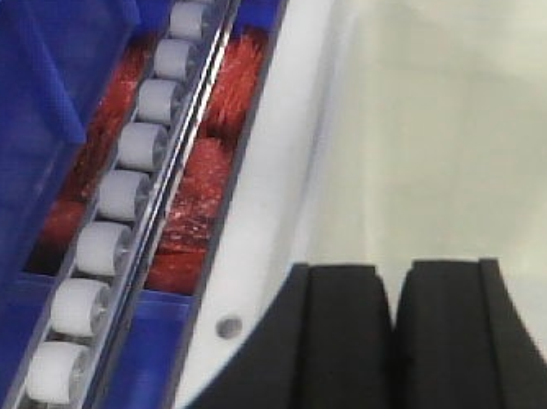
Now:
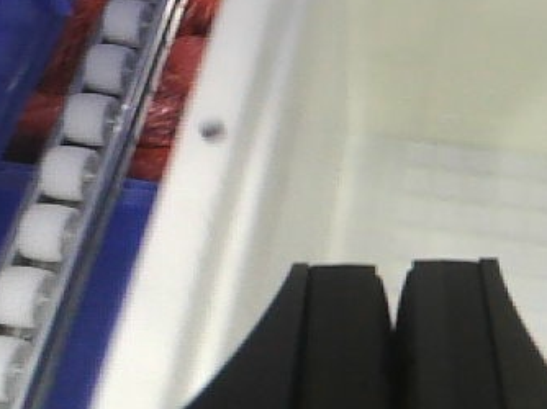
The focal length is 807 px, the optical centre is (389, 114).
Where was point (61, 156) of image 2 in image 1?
[72, 288]
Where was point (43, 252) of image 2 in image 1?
[51, 395]
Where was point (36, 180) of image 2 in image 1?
[46, 315]
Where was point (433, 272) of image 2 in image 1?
on the gripper
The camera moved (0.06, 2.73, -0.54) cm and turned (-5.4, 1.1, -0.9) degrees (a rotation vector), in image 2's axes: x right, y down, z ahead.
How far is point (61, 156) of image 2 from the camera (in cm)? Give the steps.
In image 1: (72, 288)
Lens distortion: small
Without the rotation = (72, 288) rotated by (5.4, -1.1, 0.9) degrees = (57, 206)
Parallax in y = 206 - 156 = 50 px
Pixels from centre = 206 - 114 = 92 px
Depth = (focal length * move down - pixels from centre * move ahead) / parallax = (807 * 2.73 - 92 * (-0.54)) / 50 = (2203.11 - (-49.68)) / 50 = 2252.79 / 50 = 45.1 cm
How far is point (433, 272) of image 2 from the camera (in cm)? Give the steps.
In image 1: it moves with the camera, so can't triangulate
Depth ~ 10.8 cm
